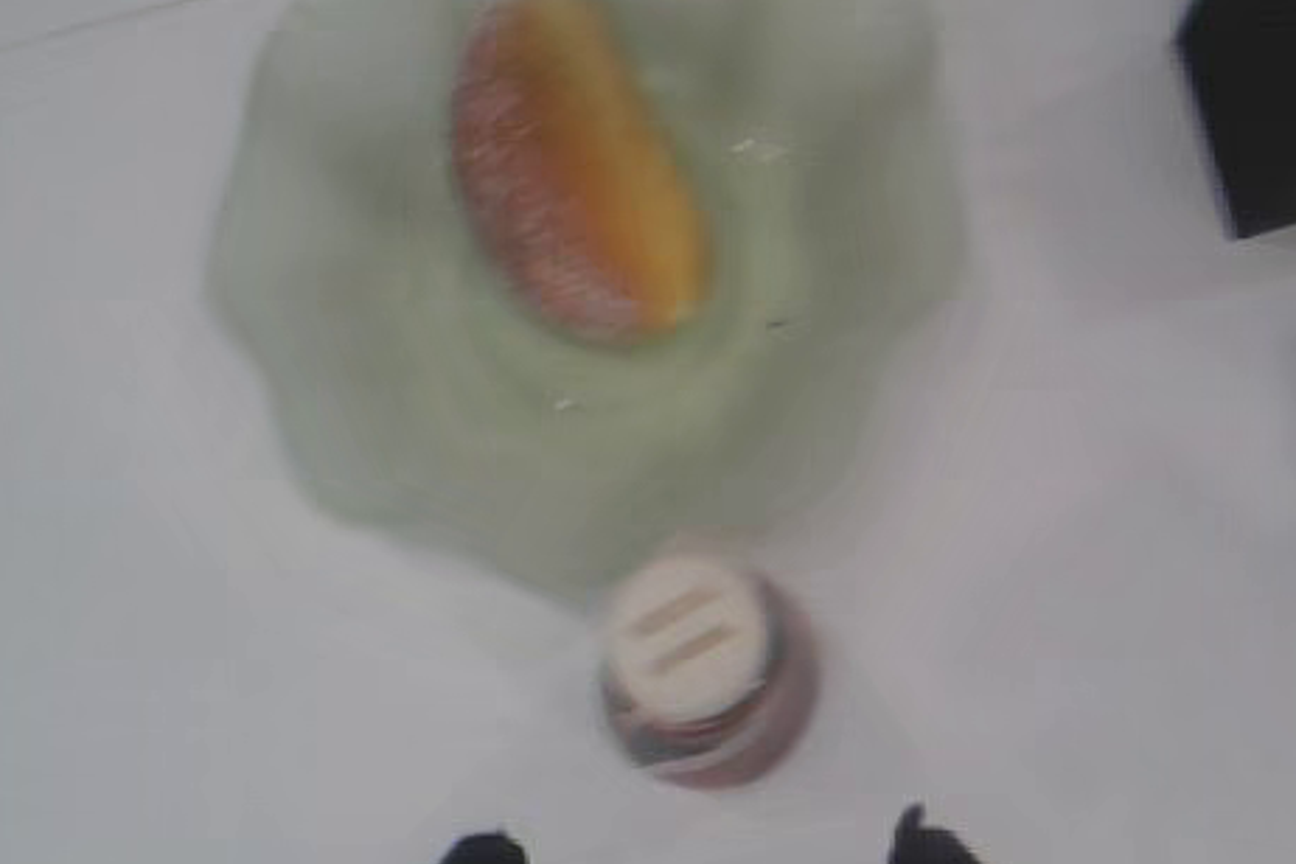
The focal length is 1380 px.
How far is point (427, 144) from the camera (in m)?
0.446
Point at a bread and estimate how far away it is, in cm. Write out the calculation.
Pixel: (570, 161)
Edge pixels: (487, 16), (647, 337)
Size in the image = √((647 − 487)² + (337 − 16)²) = 359 px
Physical size ≈ 10.8 cm
Depth = focal length × physical size / size in the image = 1380 × 10.8 / 359 = 41.5 cm
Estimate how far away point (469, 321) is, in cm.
44.9
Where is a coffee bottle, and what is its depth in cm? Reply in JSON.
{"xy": [705, 674], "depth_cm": 26.3}
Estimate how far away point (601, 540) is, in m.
0.409
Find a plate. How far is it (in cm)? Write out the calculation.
Pixel: (340, 307)
Edge pixels: (208, 272), (955, 272)
Size in the image = 955 − 208 = 747 px
Physical size ≈ 21.6 cm
Depth = focal length × physical size / size in the image = 1380 × 21.6 / 747 = 39.9 cm
